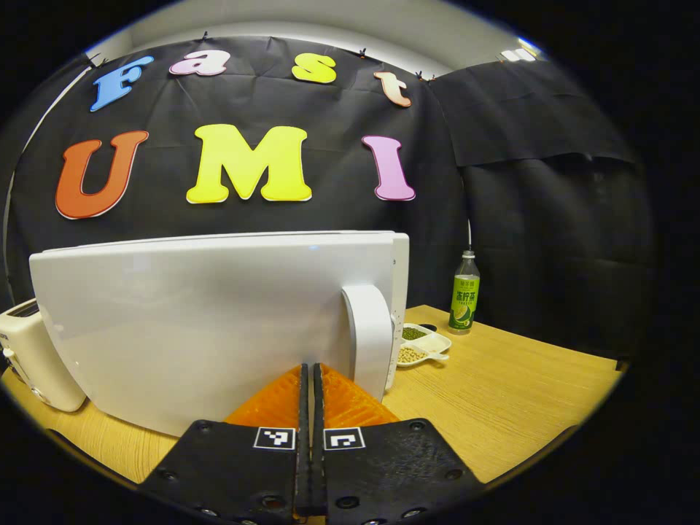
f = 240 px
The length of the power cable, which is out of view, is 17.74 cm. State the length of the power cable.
The power cable is 17.74 cm long.
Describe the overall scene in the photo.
A gripper with orange fingers faces a large white appliance with a curved handle on a light wood table. Other items sit on the table around it, and colourful letters hang on a black cloth backdrop behind.
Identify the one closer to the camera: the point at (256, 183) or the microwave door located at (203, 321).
The microwave door located at (203, 321)
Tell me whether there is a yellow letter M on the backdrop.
Yes, there is a yellow letter M on the backdrop.
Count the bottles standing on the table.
One bottle
